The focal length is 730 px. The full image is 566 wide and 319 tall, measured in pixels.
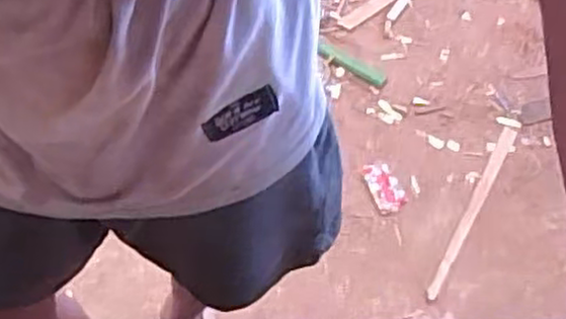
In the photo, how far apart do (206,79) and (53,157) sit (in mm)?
131

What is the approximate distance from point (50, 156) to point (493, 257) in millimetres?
1105

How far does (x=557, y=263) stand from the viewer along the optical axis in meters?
1.426

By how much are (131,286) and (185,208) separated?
2.636 feet

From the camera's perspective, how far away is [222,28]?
0.458m

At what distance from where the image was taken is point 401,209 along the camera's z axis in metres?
1.501

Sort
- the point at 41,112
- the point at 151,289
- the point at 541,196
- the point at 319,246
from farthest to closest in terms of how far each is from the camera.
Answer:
the point at 541,196 > the point at 151,289 > the point at 319,246 > the point at 41,112

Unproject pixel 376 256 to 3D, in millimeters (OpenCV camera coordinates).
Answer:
(183, 191, 1447)

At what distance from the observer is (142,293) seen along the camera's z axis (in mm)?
1353

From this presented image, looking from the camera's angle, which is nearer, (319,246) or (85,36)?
(85,36)

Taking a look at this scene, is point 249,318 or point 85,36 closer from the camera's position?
point 85,36

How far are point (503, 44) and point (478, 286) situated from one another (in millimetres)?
624

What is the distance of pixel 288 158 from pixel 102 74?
0.712 ft

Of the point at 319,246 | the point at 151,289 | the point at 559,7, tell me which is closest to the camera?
the point at 559,7

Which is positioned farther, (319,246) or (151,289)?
(151,289)

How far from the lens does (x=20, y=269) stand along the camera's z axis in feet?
2.217

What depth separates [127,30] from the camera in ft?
1.389

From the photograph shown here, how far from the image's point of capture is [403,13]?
177.8cm

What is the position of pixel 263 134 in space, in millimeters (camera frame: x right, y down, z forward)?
(-15, -20, 572)

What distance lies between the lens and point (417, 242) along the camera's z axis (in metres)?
1.473

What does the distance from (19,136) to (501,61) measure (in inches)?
54.78

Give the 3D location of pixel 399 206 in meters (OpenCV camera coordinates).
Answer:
(0.237, 0.095, 1.501)

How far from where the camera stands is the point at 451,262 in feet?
4.761
